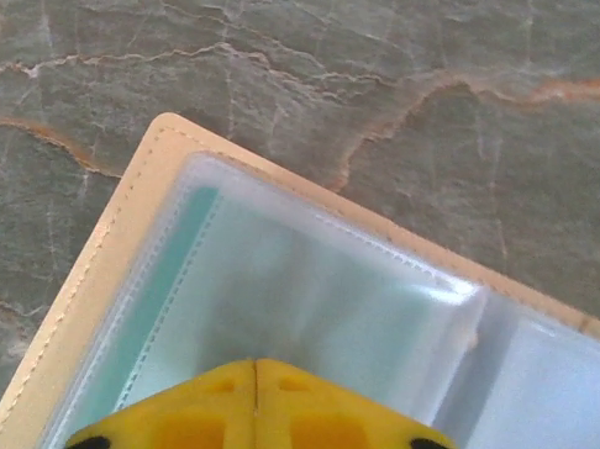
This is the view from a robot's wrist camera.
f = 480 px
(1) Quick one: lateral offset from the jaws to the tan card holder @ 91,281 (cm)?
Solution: 3.9 centimetres left, roughly.
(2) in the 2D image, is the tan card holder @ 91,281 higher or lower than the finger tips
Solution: The tan card holder @ 91,281 is higher in the 2D image.
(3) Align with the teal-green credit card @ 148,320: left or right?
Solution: Left.
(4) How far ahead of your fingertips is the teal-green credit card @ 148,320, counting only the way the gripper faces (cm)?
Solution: Around 1.8 centimetres forward.
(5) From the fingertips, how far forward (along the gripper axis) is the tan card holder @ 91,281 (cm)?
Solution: 2.4 centimetres from the fingertips.
